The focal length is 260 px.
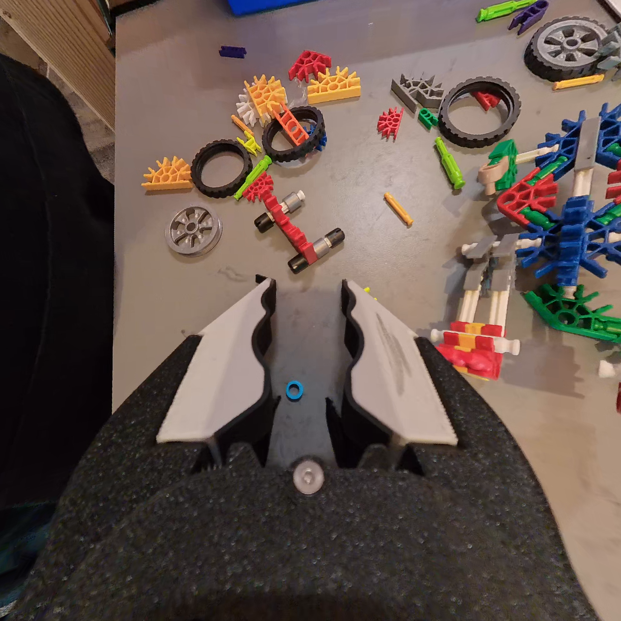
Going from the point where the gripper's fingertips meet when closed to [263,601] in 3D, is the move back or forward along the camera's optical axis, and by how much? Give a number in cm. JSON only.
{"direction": "back", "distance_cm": 11.5}

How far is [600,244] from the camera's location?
0.352 ft

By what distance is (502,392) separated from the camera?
13.0cm

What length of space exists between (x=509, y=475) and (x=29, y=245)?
8.56 inches

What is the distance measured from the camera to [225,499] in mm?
48

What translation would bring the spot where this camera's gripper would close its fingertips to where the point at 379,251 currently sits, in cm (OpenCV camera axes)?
(4.1, -2.1, 0.6)

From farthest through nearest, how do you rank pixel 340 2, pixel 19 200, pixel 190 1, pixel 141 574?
pixel 190 1 → pixel 340 2 → pixel 19 200 → pixel 141 574

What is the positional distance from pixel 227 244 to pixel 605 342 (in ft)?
0.707

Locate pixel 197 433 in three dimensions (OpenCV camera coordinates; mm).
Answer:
(-27, 30, 63)

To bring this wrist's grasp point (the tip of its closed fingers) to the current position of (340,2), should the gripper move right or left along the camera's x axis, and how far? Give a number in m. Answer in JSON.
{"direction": "right", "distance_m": 0.024}

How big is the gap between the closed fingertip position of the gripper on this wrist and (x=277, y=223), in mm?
50

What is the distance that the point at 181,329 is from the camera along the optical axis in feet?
0.543

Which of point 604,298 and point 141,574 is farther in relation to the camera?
point 604,298

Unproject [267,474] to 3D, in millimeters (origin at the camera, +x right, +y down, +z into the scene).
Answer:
(-9, 33, 52)

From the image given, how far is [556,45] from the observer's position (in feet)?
0.558

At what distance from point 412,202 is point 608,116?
3.50 inches

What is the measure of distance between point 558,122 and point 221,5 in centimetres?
29.1

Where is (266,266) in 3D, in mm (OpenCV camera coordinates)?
(-29, -28, 167)

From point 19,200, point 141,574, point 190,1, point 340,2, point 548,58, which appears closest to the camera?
point 141,574

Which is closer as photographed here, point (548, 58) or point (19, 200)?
point (19, 200)

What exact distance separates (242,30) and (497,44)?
200mm

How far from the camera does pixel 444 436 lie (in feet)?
0.207

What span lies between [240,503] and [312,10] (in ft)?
1.078

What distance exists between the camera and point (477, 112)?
6.69 inches

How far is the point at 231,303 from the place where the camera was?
0.165 m

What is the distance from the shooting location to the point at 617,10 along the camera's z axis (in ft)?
0.545

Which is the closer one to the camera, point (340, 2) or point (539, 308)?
point (539, 308)
